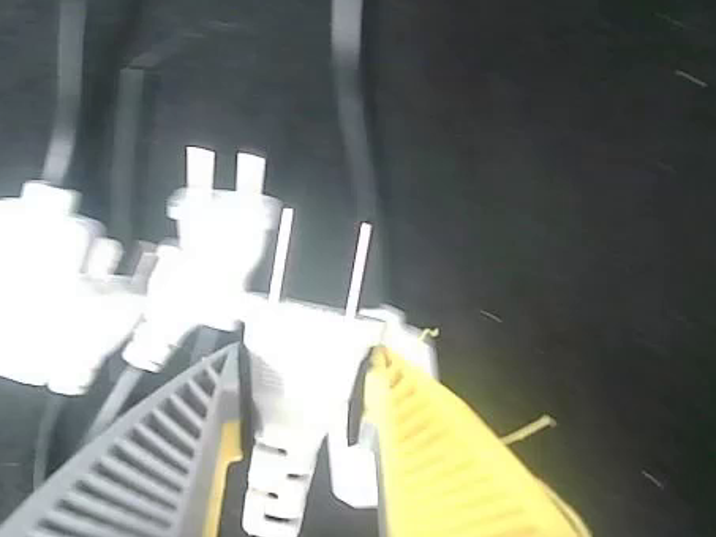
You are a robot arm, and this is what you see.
I need the actual distance from point (572, 172) to point (51, 356), not the on-screen one.

151 mm

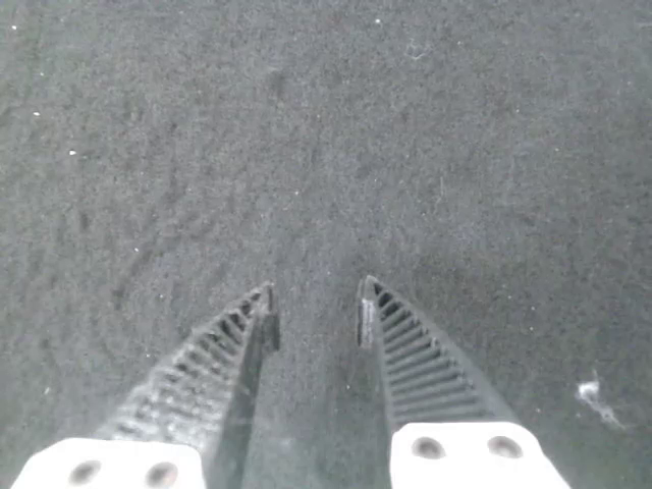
I need the actual distance from point (426, 131) to point (566, 142), not the on-screen one.

46 mm

